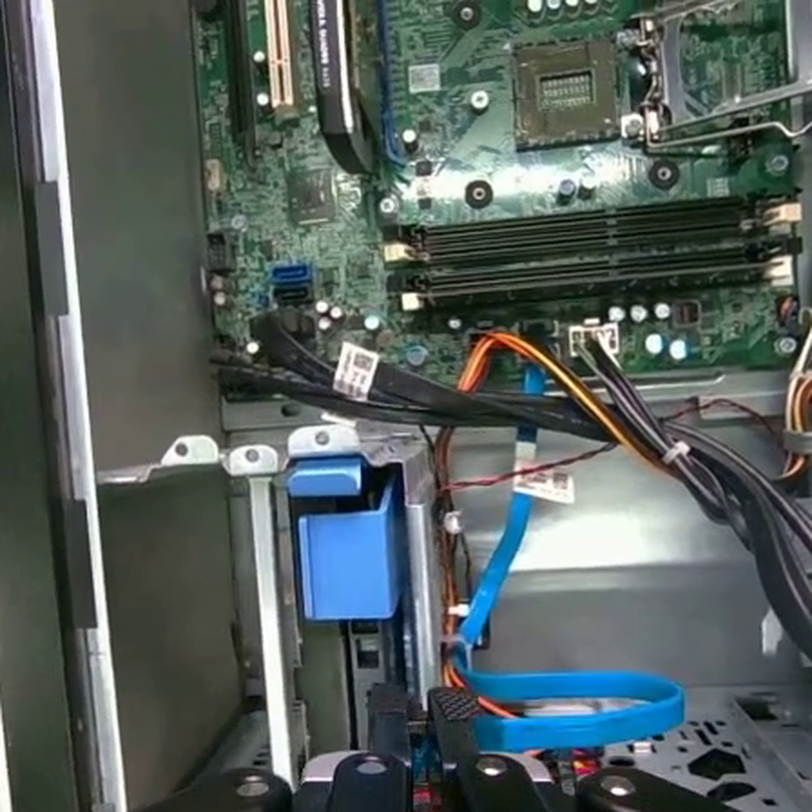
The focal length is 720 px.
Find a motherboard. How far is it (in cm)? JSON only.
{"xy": [435, 173], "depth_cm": 30.5}
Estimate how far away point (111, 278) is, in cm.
22.1
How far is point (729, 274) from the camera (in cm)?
27.8
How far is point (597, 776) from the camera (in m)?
0.110
